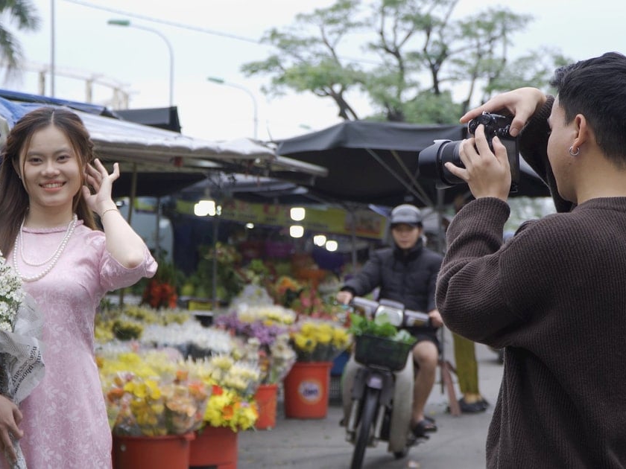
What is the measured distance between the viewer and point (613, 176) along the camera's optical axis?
2.19m

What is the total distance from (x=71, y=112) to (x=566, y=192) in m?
1.84

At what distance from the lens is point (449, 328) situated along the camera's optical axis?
7.73 feet

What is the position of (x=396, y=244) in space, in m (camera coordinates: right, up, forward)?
(0.73, -0.09, 8.34)

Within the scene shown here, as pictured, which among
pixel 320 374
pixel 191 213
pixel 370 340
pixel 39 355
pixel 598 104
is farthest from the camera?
pixel 191 213

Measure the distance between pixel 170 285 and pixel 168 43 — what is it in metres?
22.5

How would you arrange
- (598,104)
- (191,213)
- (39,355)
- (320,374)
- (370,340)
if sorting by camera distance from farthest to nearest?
(191,213) > (320,374) > (370,340) > (39,355) > (598,104)

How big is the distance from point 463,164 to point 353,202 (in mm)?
11696

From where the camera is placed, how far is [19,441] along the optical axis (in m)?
2.92

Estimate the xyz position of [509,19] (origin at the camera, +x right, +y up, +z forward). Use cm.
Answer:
(648, 710, 3173)

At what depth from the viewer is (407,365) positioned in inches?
293

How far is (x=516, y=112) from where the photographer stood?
2.48 metres

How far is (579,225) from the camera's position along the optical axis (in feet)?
6.82

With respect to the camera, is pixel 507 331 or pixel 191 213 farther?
pixel 191 213

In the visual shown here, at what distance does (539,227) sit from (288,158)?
9634mm

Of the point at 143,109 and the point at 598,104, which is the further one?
the point at 143,109

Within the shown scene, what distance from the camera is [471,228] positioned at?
2.22 m

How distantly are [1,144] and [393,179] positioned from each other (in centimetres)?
878

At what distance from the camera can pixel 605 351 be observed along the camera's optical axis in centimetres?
209

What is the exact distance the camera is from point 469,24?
3176 cm

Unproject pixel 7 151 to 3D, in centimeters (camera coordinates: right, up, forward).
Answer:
(-107, 29, 327)

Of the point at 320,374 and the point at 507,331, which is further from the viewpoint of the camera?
the point at 320,374

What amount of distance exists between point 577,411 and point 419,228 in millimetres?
6280
